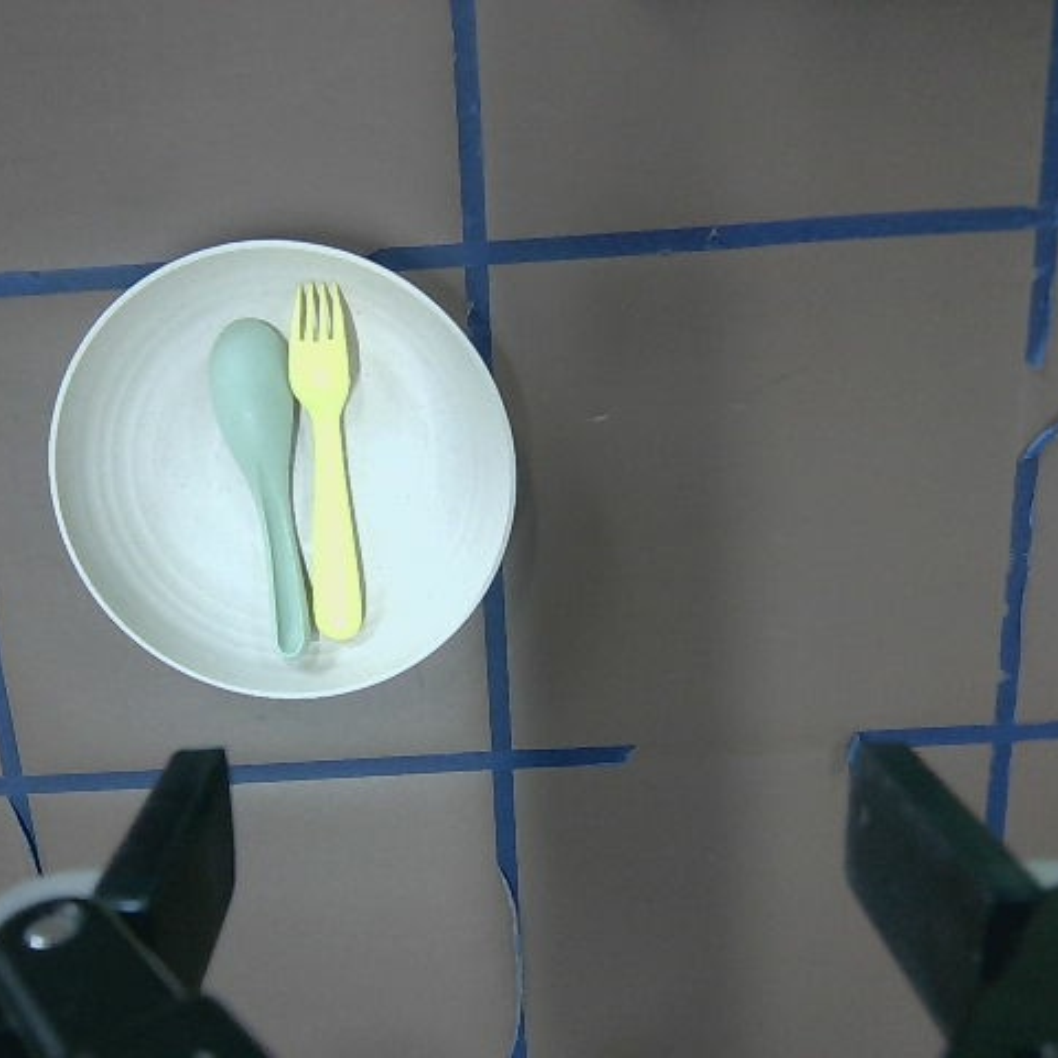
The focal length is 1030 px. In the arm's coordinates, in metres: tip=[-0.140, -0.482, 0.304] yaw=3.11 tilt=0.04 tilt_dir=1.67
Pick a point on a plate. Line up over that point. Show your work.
Plate: pixel (159, 486)
Where the gripper would land: (502, 457)
Offset right in the image ≈ -0.153 m
Offset up in the image ≈ -0.014 m
Image right, in the arm's axes = (cos(yaw), sin(yaw)) = (cos(3.11), sin(3.11)) = (-1.000, 0.032)
Image up, in the arm's axes = (-sin(yaw), cos(yaw)) = (-0.032, -1.000)
Move = offset right * image right + offset up * image up = -0.153 * (-1.000, 0.032) + (-0.014) * (-0.032, -1.000) = (0.153, 0.009) m
Target = tip + move = (-0.140, -0.482) + (0.153, 0.009) = (0.013, -0.473) m
Distance to move = sqrt(0.153^2 + 0.009^2) = 0.153 m
Lined up before the move (within 0.02 m)? 0.153 >= 0.02, so no
